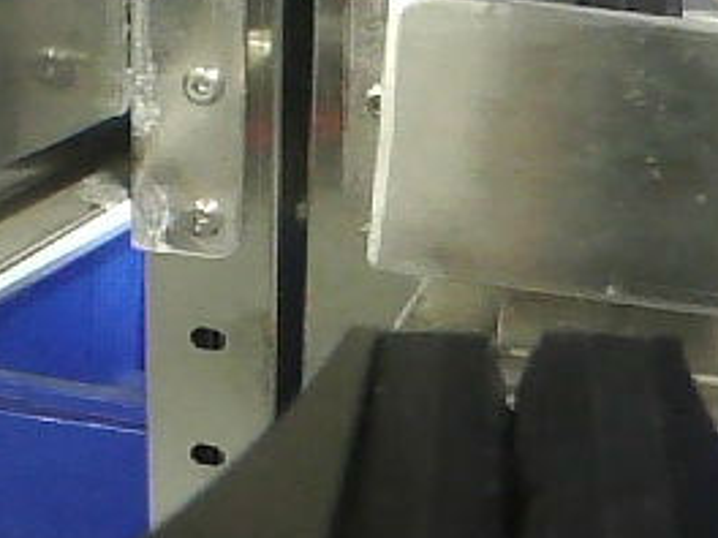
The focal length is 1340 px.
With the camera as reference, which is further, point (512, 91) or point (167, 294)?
point (167, 294)

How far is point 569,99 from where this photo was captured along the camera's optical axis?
0.301 metres

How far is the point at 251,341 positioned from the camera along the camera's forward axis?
0.487m

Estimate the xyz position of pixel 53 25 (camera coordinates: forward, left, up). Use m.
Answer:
(0.398, 0.090, 0.071)

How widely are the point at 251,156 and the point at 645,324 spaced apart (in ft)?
0.593

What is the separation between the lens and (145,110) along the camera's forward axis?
0.451 metres

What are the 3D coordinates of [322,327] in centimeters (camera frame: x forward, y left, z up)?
(48.1, 1.3, -2.1)

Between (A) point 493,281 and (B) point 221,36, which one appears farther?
(B) point 221,36

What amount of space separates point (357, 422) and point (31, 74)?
0.310m

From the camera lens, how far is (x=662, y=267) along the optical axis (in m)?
0.308

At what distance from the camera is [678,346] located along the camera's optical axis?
11.2 centimetres

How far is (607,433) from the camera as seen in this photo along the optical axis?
95 millimetres

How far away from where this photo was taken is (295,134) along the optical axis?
447 millimetres

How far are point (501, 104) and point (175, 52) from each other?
0.169 m

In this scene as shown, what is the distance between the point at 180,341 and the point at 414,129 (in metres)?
0.205

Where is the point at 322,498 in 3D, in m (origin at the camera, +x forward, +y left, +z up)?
(0.089, 0.002, -0.015)

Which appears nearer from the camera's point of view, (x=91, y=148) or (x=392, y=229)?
(x=392, y=229)

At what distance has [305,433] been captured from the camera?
3.90 inches

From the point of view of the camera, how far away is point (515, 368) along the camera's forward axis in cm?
31.8

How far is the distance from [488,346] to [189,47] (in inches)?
13.46
